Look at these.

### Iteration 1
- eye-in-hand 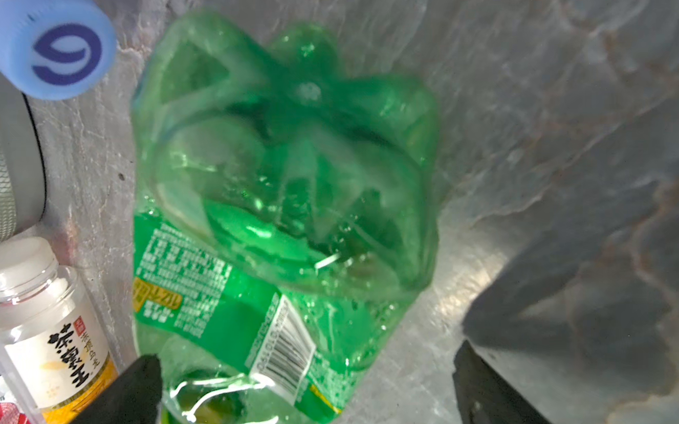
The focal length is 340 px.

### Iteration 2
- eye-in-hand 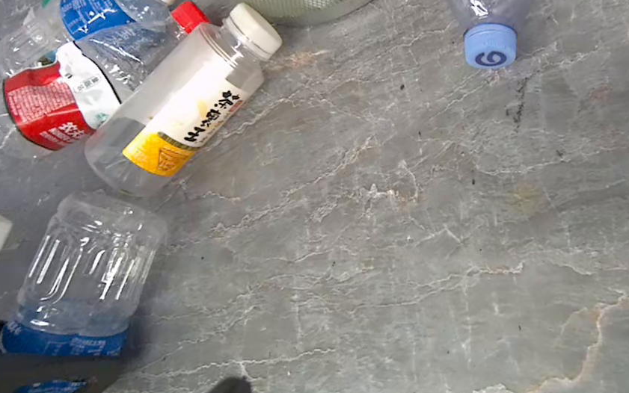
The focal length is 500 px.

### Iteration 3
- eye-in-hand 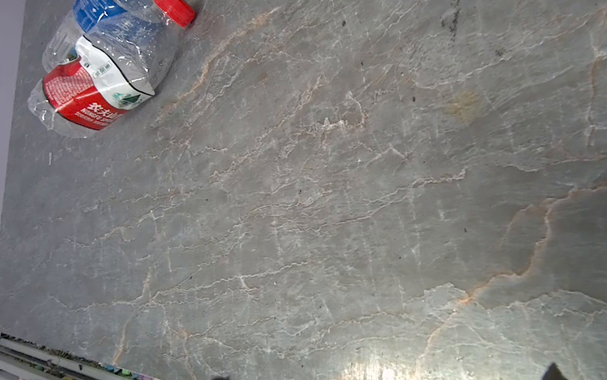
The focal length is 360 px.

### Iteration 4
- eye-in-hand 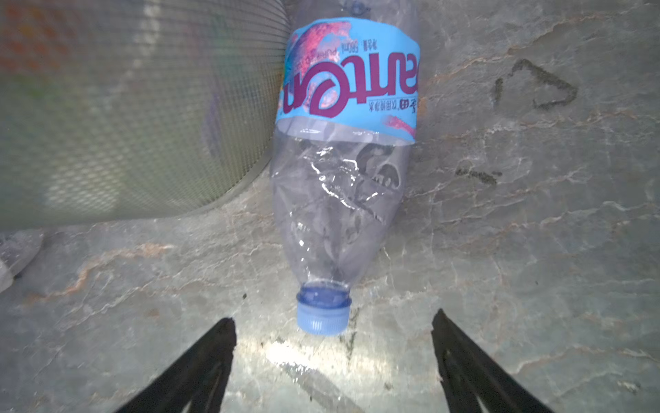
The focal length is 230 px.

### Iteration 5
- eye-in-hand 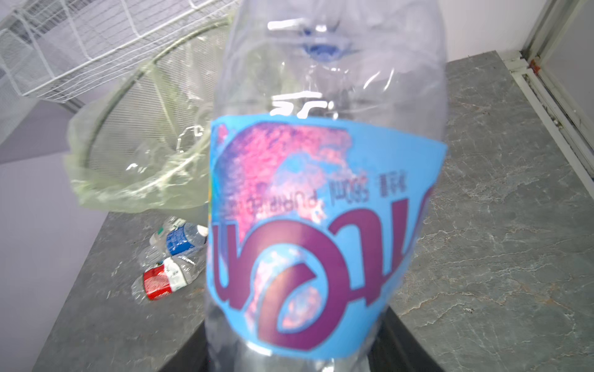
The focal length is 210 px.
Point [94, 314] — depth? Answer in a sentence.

The camera is 0.50m from point [94, 314].

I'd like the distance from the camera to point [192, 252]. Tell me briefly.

Looks like 0.44m.

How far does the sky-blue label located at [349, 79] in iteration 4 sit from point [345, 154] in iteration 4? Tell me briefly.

Roughly 0.04m in a straight line.

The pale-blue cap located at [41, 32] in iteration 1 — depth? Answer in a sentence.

Its depth is about 0.08m.

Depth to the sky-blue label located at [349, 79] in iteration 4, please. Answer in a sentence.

The sky-blue label located at [349, 79] in iteration 4 sits about 0.12m away.

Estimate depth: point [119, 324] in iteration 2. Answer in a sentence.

I'd estimate 0.42m.

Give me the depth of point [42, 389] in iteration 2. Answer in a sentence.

It's roughly 0.38m from the lens.

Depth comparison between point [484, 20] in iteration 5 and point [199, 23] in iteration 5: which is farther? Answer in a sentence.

Point [484, 20] in iteration 5, it's more distant.

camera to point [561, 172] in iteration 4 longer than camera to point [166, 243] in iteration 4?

No

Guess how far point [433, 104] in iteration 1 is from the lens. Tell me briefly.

Looks like 0.08m.

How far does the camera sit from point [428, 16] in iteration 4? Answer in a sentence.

It's 0.17m away.

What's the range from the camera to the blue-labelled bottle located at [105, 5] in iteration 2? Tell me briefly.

Somewhere near 0.45m.

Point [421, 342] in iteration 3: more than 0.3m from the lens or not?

No

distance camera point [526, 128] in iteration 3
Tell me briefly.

Roughly 0.18m.

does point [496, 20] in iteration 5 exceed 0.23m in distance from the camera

Yes

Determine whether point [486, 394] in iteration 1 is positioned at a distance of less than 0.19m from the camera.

Yes

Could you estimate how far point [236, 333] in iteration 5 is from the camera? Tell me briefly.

0.06m.

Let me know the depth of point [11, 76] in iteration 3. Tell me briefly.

Depth: 0.74m.

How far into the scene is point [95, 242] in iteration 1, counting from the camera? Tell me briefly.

Close to 0.21m.

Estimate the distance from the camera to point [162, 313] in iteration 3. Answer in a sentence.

It's 0.38m away.

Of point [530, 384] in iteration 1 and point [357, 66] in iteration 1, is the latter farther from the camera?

No

